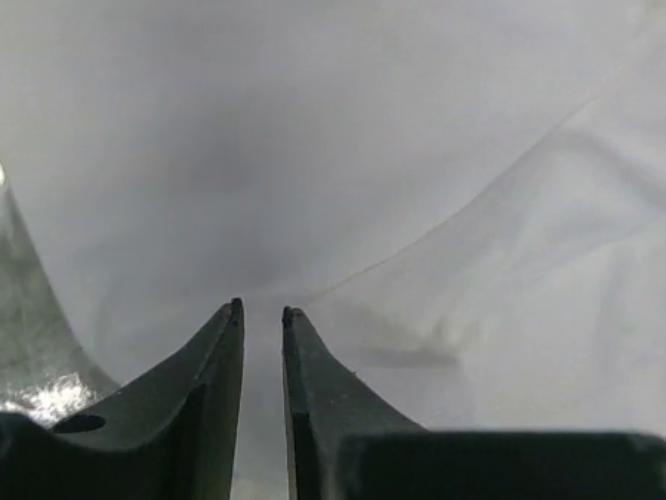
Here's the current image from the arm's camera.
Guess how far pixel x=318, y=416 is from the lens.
Around 7.9 cm.
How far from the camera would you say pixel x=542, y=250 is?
Close to 23.6 cm.
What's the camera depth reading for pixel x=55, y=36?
Roughly 15.9 cm from the viewpoint.
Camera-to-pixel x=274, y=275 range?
Somewhere near 19.9 cm.
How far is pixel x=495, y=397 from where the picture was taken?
About 24.6 cm.
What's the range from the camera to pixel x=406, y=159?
Looks like 20.7 cm.
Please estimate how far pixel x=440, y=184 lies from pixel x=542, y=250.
5.4 cm or so.
